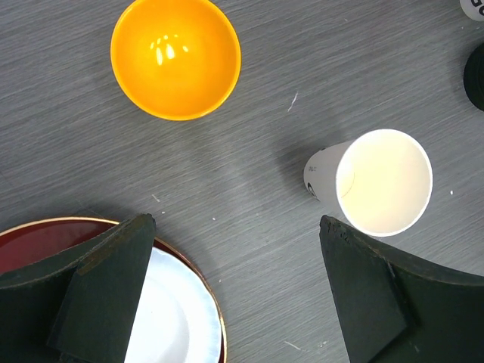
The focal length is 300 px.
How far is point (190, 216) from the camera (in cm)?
32.9
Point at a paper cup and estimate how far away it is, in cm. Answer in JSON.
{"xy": [373, 178], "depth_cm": 30.3}
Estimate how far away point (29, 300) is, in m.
0.061
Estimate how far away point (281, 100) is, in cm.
33.4
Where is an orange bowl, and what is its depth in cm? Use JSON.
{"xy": [175, 48], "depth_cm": 29.2}
